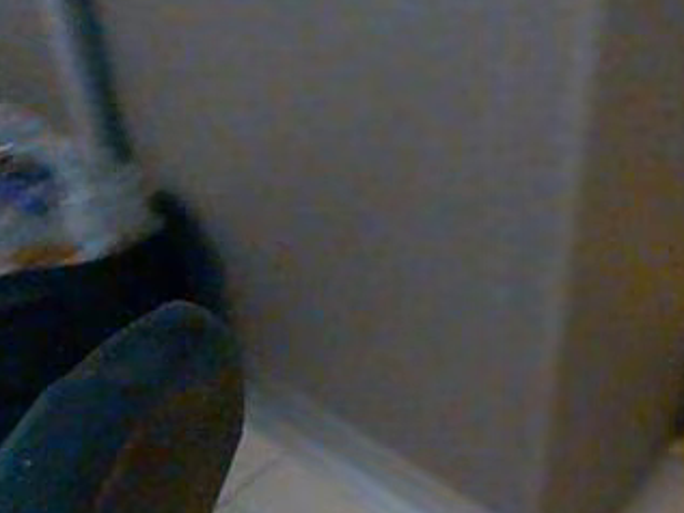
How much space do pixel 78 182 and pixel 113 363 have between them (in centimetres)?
94.6

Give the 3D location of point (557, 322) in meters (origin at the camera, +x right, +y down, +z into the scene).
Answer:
(0.160, 0.049, 0.640)

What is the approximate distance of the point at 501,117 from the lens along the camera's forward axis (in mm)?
622

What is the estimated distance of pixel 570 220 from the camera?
1.946 feet

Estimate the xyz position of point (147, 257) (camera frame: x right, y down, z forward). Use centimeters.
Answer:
(-20.1, 0.2, 96.2)

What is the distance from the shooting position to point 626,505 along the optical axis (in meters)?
0.985

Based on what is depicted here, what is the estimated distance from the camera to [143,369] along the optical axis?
3.26 inches

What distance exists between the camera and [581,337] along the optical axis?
672mm

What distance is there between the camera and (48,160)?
1003 millimetres

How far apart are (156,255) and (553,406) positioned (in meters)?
0.480

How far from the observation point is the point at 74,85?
103.1 cm

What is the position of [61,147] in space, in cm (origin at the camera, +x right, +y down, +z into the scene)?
(-30.0, -11.8, 100.7)

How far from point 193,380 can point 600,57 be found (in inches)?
19.32

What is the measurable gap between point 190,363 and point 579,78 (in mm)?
498

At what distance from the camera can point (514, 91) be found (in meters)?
0.601

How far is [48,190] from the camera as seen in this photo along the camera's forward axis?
1000 millimetres
